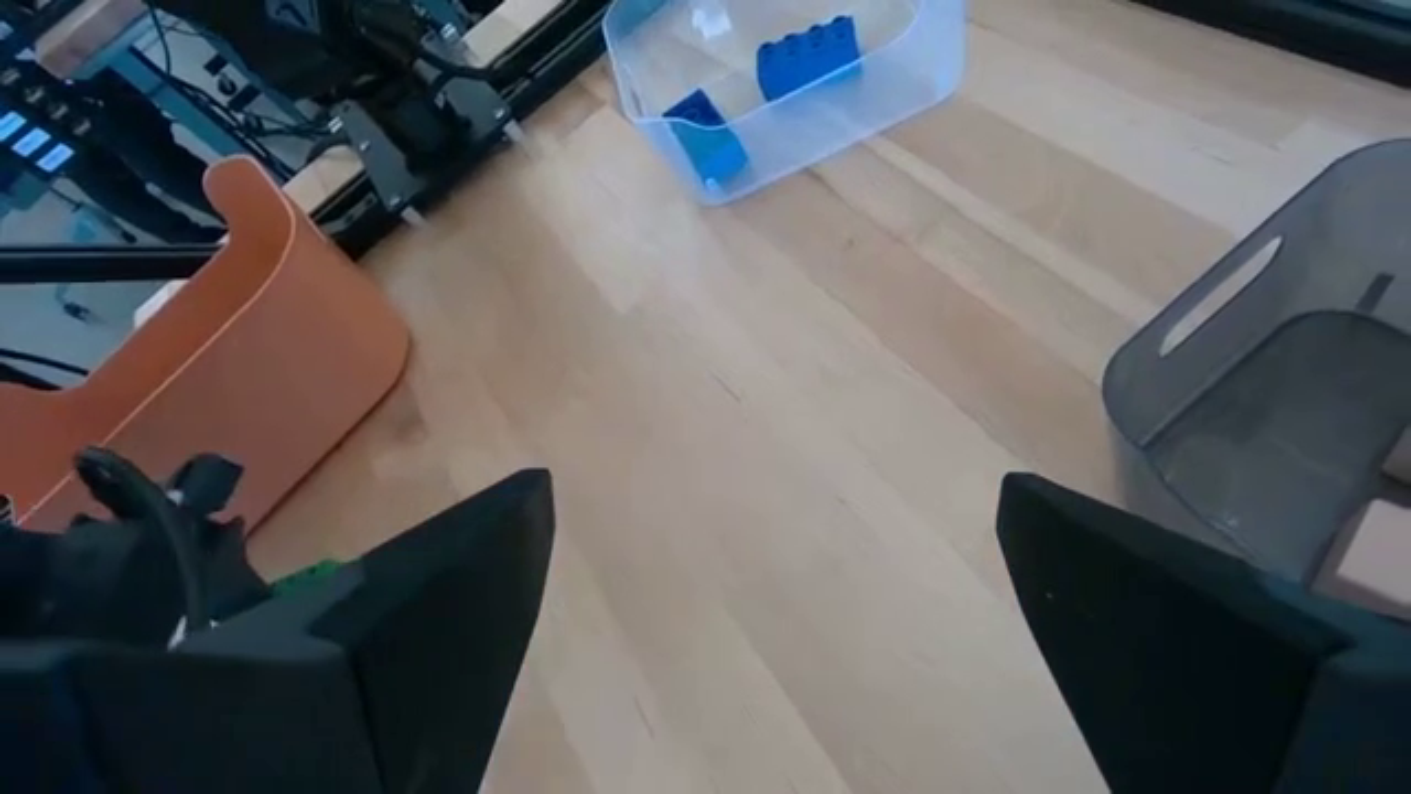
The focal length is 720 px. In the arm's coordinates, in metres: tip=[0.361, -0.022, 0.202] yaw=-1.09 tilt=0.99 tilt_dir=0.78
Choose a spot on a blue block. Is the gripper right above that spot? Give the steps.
Blue block: at (816, 54)
Spot straight below the gripper: (951, 709)
Offset right in the picture ≈ -0.010 m
Offset up in the picture ≈ 0.370 m
Picture right, in the arm's axes = (cos(yaw), sin(yaw)) = (cos(-1.09), sin(-1.09)) = (0.462, -0.887)
Picture up, in the arm's axes = (-sin(yaw), cos(yaw)) = (0.887, 0.462)
Move = offset right × picture right + offset up × picture up = -0.010 × (0.462, -0.887) + 0.370 × (0.887, 0.462) = (0.324, 0.180) m
Goal = tip + move = (0.361, -0.022) + (0.324, 0.180) = (0.685, 0.158) m
Distance to move = √(0.324² + 0.180²) = 0.371 m
Lined up (within 0.02 m)? 0.371 ≥ 0.02, so no
